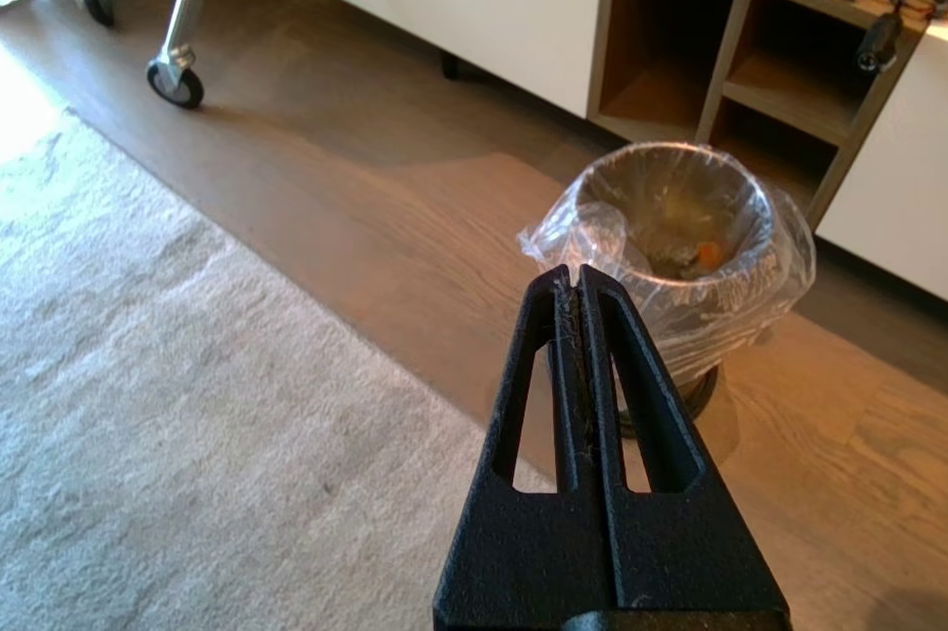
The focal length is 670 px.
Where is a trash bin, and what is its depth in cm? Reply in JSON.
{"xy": [674, 245], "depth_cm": 82.0}
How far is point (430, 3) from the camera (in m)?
1.117
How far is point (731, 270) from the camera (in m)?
0.628
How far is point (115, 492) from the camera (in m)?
0.825
